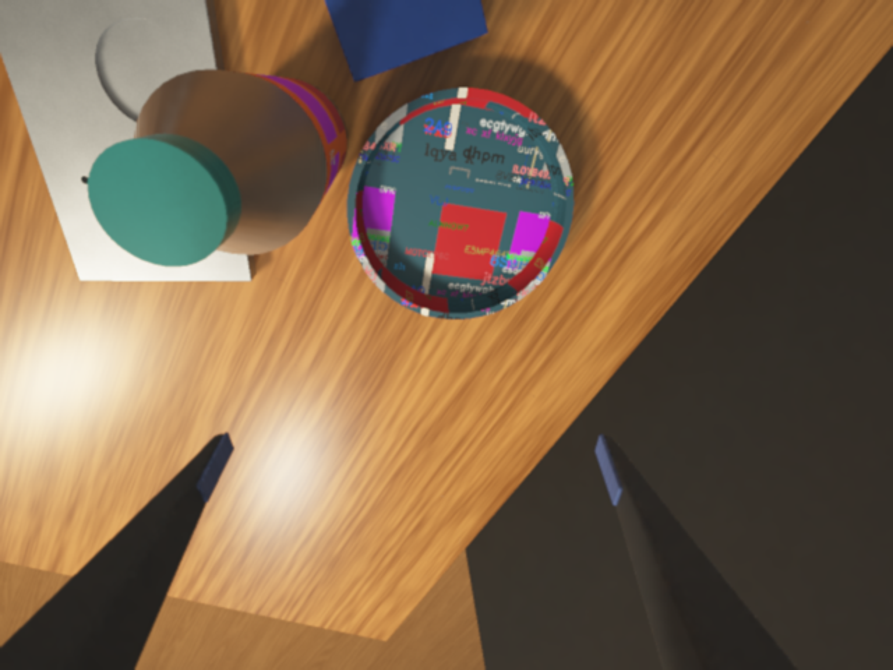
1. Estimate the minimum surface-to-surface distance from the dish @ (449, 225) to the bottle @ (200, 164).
About 0.6 centimeters.
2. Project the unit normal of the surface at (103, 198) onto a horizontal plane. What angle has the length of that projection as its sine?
About 0°.
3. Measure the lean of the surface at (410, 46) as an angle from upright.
About 90°.
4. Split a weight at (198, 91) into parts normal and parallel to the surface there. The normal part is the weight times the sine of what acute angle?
About 25°.
